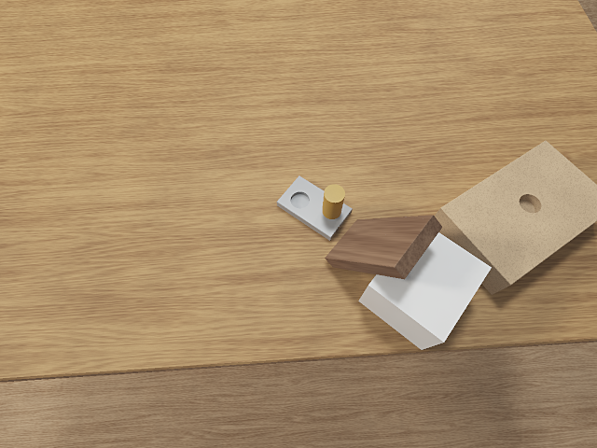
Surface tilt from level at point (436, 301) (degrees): 0 deg
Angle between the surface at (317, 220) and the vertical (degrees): 89 deg
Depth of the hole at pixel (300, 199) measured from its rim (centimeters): 0.6 cm
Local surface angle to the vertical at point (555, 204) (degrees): 90 deg
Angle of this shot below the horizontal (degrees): 65 deg
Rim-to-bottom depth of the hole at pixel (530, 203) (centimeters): 1.2 cm
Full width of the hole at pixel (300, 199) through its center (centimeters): 2.3 cm
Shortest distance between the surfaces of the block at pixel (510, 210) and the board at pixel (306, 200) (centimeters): 9.3 cm
